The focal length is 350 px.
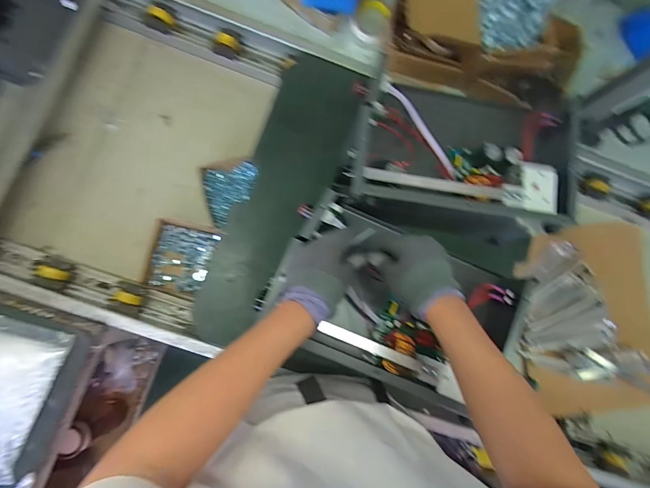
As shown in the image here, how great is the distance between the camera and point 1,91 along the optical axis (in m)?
0.64

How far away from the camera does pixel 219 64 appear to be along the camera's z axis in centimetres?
75.0

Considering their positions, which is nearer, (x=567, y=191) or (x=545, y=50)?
(x=567, y=191)

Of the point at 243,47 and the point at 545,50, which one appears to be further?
the point at 243,47

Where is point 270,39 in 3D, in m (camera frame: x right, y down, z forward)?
(-0.116, -0.436, 0.743)

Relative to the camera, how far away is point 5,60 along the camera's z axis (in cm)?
59.7

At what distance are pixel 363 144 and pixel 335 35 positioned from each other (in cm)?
36.1

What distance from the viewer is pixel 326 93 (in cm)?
65.6

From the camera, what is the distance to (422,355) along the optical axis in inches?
20.26

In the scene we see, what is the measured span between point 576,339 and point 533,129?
0.55 m

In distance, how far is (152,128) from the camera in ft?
2.42

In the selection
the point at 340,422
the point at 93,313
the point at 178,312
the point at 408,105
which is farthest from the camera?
the point at 178,312

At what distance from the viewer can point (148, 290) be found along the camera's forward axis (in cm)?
67.9

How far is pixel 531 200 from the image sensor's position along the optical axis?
542 millimetres

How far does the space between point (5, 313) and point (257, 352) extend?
20.42 inches

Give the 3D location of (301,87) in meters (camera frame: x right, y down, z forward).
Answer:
(-0.045, -0.301, 0.674)

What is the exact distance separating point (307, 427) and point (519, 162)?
50.2 cm

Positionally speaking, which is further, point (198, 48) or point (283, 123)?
point (198, 48)

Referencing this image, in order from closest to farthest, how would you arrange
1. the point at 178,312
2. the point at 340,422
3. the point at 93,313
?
the point at 340,422, the point at 93,313, the point at 178,312

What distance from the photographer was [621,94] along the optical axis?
0.59 metres

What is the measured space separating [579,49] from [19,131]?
3.592ft

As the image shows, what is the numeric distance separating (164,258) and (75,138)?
0.31 meters

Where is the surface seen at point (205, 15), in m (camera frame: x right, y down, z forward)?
(-0.247, -0.473, 0.723)
